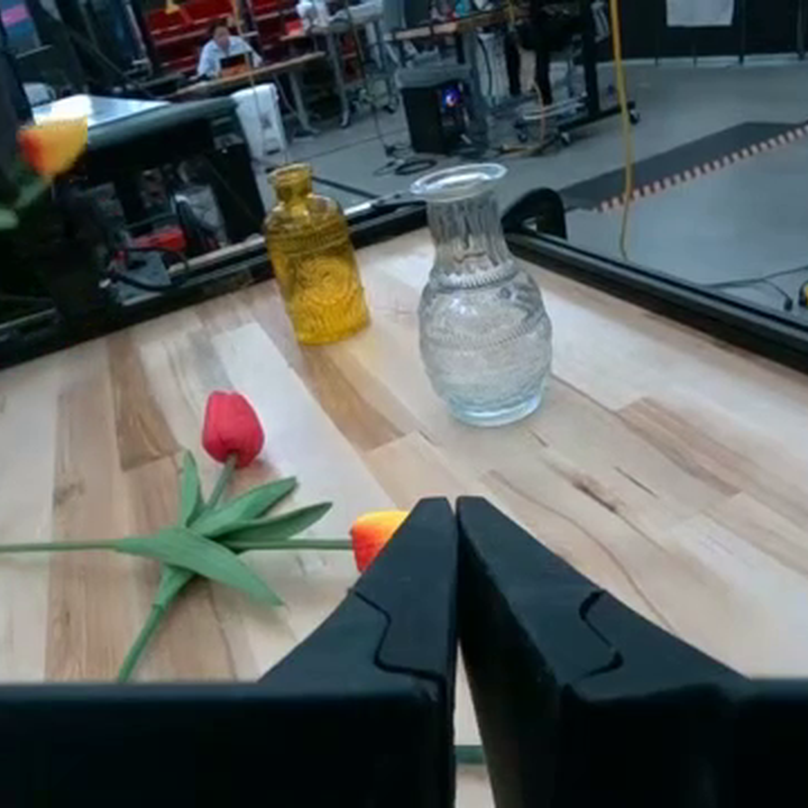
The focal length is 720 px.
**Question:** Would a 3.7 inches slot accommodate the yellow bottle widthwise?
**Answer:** Yes

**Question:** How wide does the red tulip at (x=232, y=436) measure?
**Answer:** Around 1.3 inches

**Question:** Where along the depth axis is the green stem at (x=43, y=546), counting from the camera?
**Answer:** Around 15.4 inches

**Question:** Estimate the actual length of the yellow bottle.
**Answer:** Around 5.1 inches

